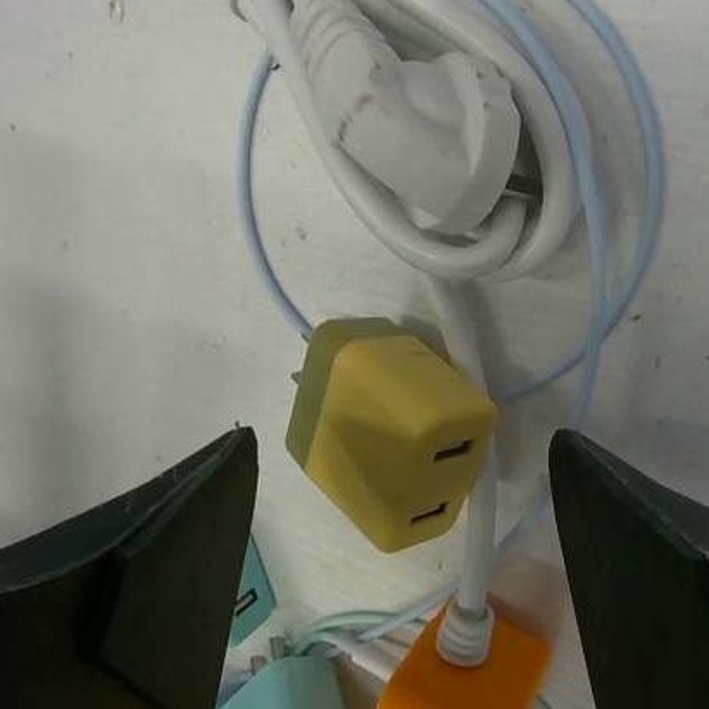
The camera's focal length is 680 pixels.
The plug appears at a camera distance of 15 cm.
